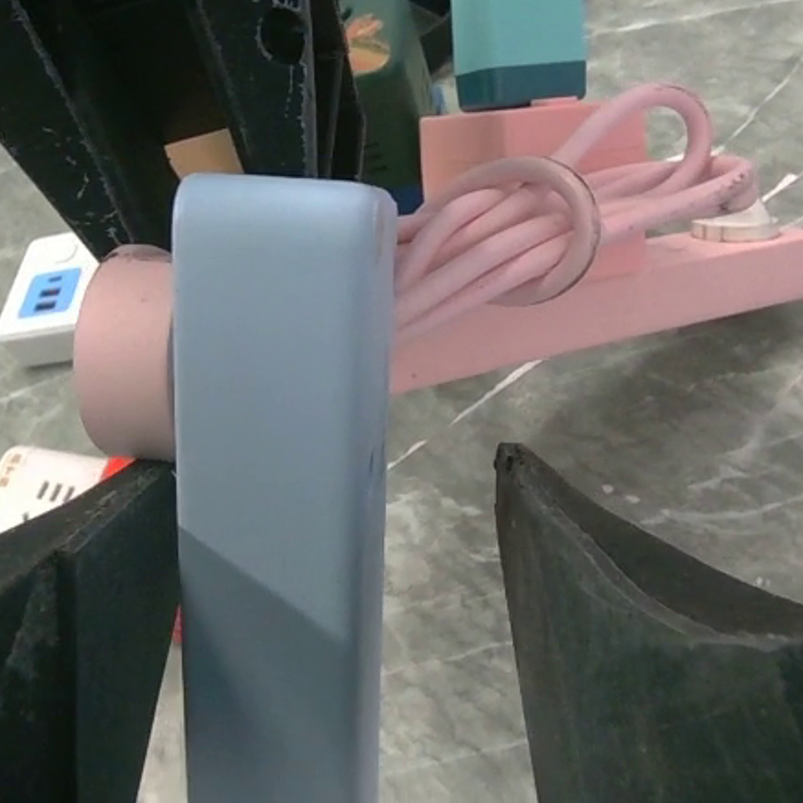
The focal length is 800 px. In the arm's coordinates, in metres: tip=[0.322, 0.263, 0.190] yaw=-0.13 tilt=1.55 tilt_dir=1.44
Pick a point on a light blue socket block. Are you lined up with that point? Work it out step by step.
Light blue socket block: pixel (285, 243)
Where the gripper would land if lowered straight down: (342, 460)
Offset right in the picture ≈ 0.009 m (measured in the arm's xy plane; from this camera angle, the point appears left of the landing spot)
Offset up in the picture ≈ -0.002 m
Picture right, in the arm's axes = (cos(yaw), sin(yaw)) = (cos(-0.13), sin(-0.13)) = (0.992, -0.130)
Picture up, in the arm's axes = (-sin(yaw), cos(yaw)) = (0.130, 0.992)
Move = offset right × picture right + offset up × picture up = 0.009 × (0.992, -0.130) + (-0.002) × (0.130, 0.992) = (0.009, -0.003) m
Goal = tip + move = (0.322, 0.263) + (0.009, -0.003) = (0.331, 0.260) m
Length of the move = √(0.009² + (-0.003)²) = 0.009 m
Lined up (within 0.02 m)? 0.009 < 0.02, so yes
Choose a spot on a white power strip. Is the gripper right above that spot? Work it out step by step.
White power strip: pixel (35, 326)
Where the gripper would land if lowered straight down: (342, 460)
Offset right in the picture ≈ -0.231 m
Offset up in the picture ≈ 0.213 m
Picture right, in the arm's axes = (cos(yaw), sin(yaw)) = (cos(-0.13), sin(-0.13)) = (0.992, -0.130)
Picture up, in the arm's axes = (-sin(yaw), cos(yaw)) = (0.130, 0.992)
Move = offset right × picture right + offset up × picture up = -0.231 × (0.992, -0.130) + 0.213 × (0.130, 0.992) = (-0.201, 0.241) m
Goal = tip + move = (0.322, 0.263) + (-0.201, 0.241) = (0.121, 0.504) m
Length of the move = √((-0.201)² + 0.241²) = 0.314 m
Lined up (within 0.02 m)? 0.314 ≥ 0.02, so no
